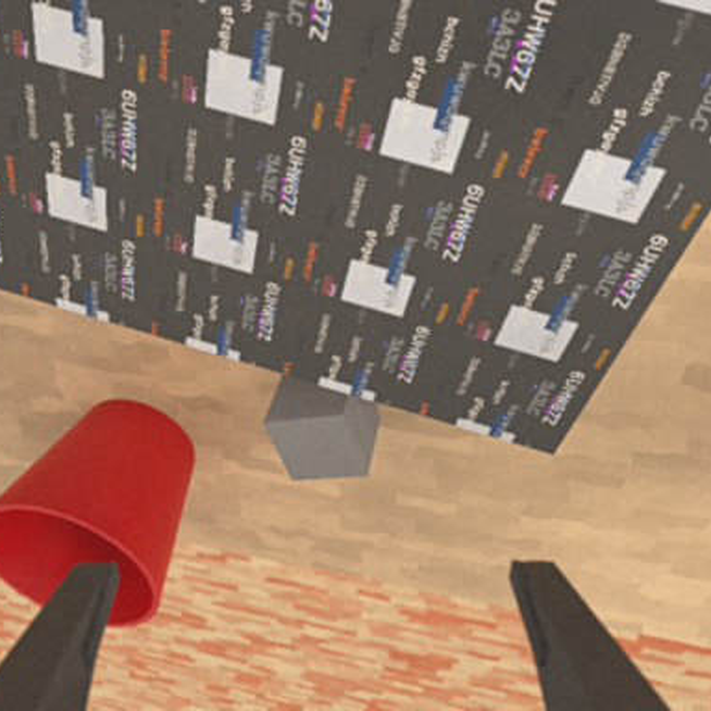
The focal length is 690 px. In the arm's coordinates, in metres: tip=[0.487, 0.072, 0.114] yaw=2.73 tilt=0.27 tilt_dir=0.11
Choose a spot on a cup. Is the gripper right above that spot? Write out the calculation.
Cup: at (104, 491)
Spot straight below the gripper: (396, 253)
Offset right in the image ≈ -0.113 m
Offset up in the image ≈ -0.114 m
Image right, in the arm's axes = (cos(yaw), sin(yaw)) = (cos(2.73), sin(2.73)) = (-0.916, 0.400)
Image up, in the arm's axes = (-sin(yaw), cos(yaw)) = (-0.400, -0.916)
Move = offset right × image right + offset up × image up = -0.113 × (-0.916, 0.400) + (-0.114) × (-0.400, -0.916) = (0.149, 0.059) m
Goal = tip + move = (0.487, 0.072) + (0.149, 0.059) = (0.636, 0.131) m
Distance to move = √(0.149² + 0.059²) = 0.160 m
Lined up (within 0.02 m)? 0.160 ≥ 0.02, so no
